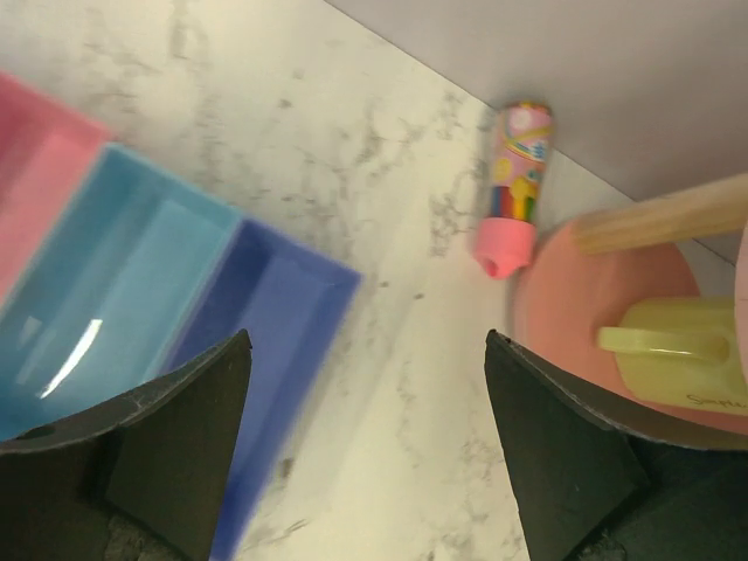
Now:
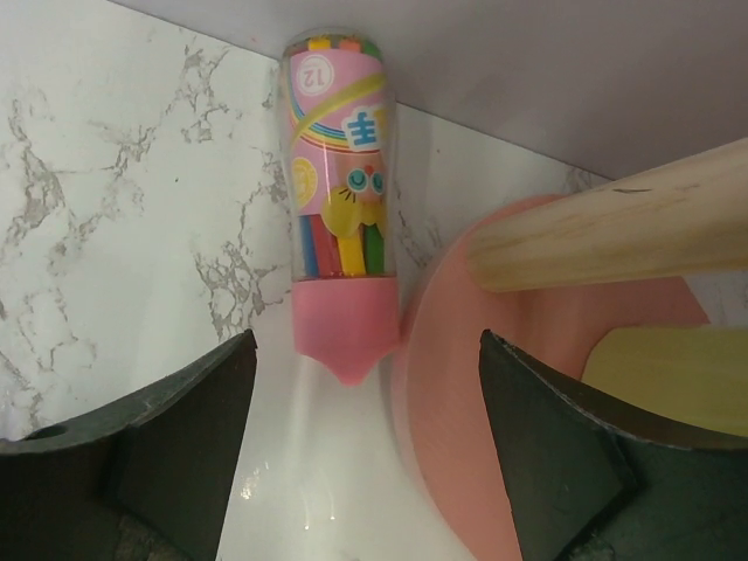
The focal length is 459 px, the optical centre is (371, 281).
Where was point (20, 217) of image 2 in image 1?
[361, 155]
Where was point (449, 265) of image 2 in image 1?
[562, 233]
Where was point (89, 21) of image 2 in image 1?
[408, 69]
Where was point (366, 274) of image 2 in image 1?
[524, 220]
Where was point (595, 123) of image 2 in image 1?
[660, 178]
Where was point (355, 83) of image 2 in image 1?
[539, 128]
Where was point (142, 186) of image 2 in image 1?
[414, 154]
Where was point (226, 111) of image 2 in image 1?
[460, 127]
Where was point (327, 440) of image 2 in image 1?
[473, 312]
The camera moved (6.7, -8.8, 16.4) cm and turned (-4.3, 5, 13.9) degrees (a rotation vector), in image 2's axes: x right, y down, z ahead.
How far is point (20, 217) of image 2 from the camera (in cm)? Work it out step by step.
In image 1: (361, 155)
Lens distortion: small
Without the rotation = (361, 155) rotated by (4.3, -5, -13.9) degrees = (285, 127)
Shift in x = 285 - 20 = 265 px
Pixels from centre = 285 - 371 = -86 px
Depth = (focal length * move right - pixels from centre * move ahead) / shift = (459 * 6.7 - (-86) * 16.4) / 265 = (3075.3 - (-1410.4)) / 265 = 4485.7 / 265 = 16.9 cm
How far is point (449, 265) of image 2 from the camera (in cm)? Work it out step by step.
In image 1: (562, 233)
Lens distortion: small
Without the rotation = (562, 233) rotated by (4.3, -5, -13.9) degrees = (498, 161)
Shift in y = 161 - 265 = -104 px
Pixels from centre = 161 - 281 = -120 px
Depth = (focal length * move down - pixels from centre * move ahead) / shift = (459 * (-8.8) - (-120) * 16.4) / (-104) = (-4039.2 - (-1968)) / (-104) = -2071.2 / (-104) = 19.9 cm
